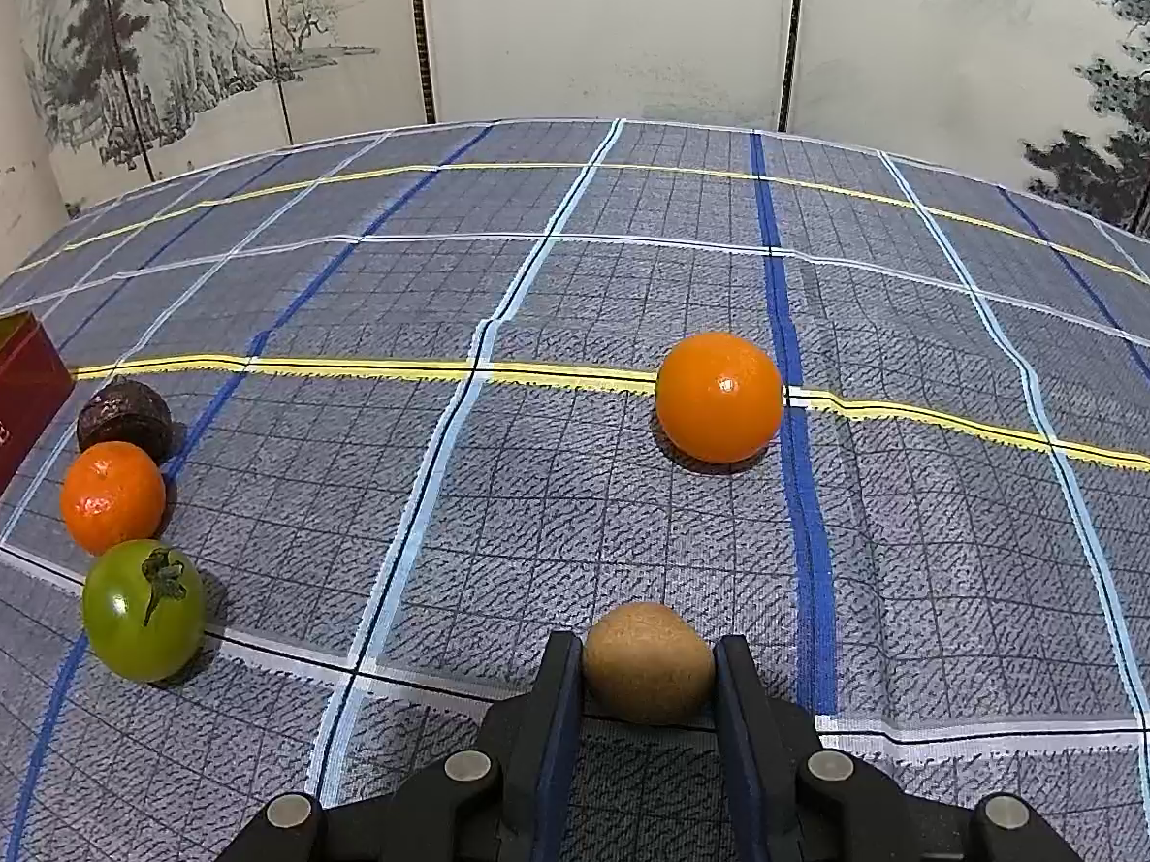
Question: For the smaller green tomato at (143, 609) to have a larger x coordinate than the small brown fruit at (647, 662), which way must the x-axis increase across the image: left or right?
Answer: left

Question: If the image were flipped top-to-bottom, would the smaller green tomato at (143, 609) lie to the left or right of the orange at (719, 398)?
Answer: left

